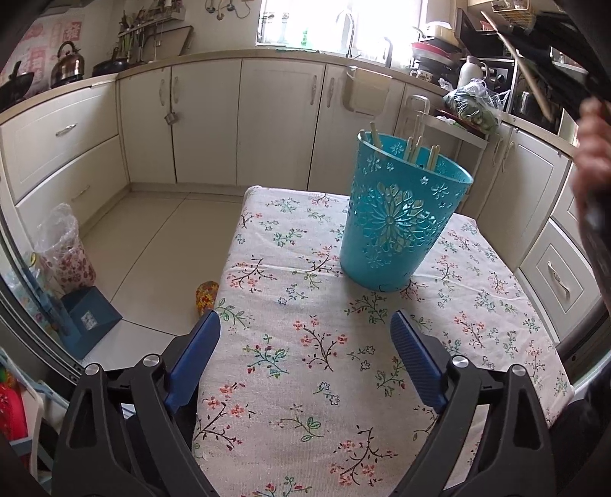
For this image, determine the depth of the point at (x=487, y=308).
Roughly 258 millimeters.
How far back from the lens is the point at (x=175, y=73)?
Around 758 millimeters.
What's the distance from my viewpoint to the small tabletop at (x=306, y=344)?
Depth: 204 millimeters.
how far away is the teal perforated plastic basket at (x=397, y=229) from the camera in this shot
The teal perforated plastic basket at (x=397, y=229) sits about 207 millimeters away.
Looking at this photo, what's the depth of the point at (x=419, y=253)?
226 millimeters.
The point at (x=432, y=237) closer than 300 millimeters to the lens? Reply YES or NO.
YES
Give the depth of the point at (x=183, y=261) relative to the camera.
I'd say 823 millimeters.
